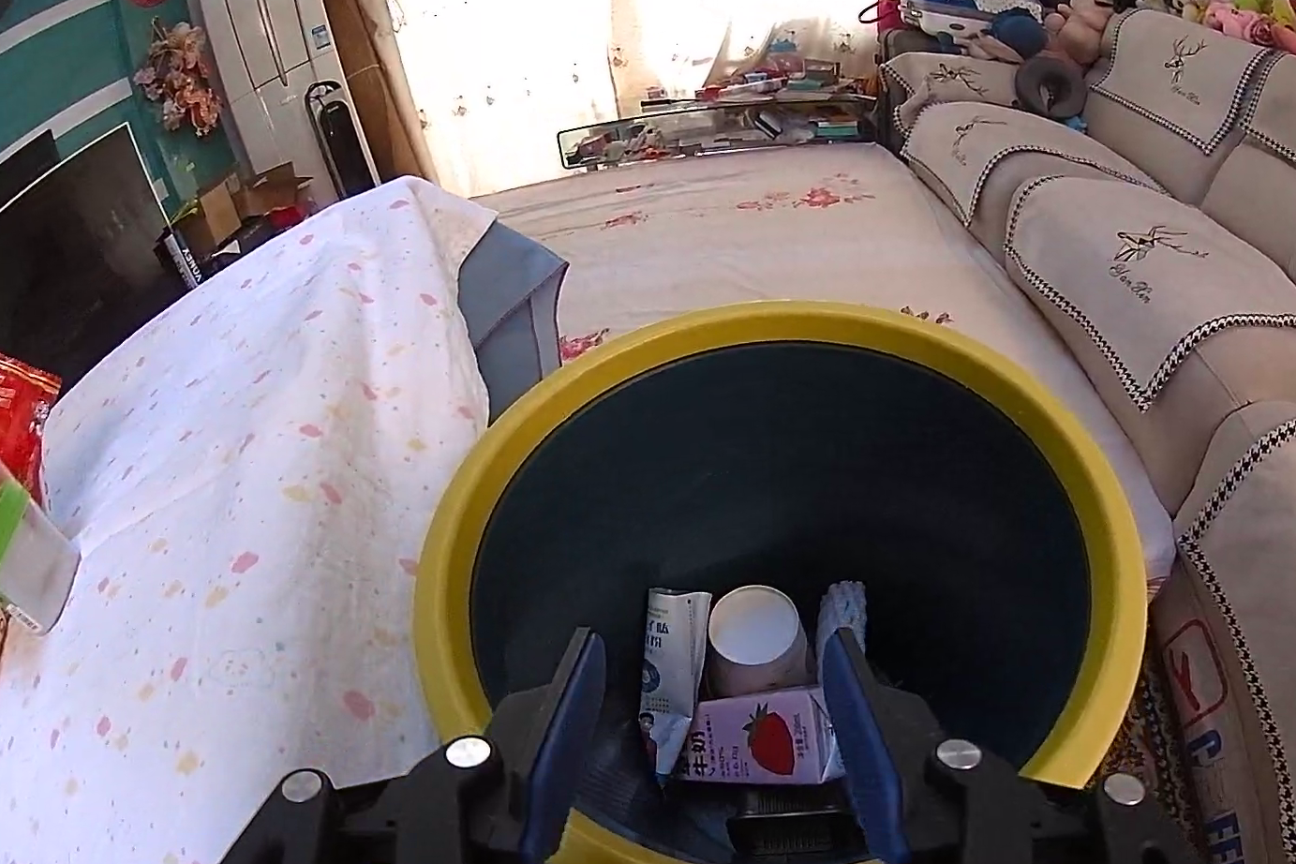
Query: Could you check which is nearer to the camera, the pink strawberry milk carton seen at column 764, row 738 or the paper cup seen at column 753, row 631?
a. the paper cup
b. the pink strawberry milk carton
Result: b
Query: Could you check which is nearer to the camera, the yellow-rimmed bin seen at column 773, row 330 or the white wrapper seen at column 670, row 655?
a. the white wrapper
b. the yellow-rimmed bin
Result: b
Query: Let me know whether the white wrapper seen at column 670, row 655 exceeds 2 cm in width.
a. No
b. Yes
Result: b
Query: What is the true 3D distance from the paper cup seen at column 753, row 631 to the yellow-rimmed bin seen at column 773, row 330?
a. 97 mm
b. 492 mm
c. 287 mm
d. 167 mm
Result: d
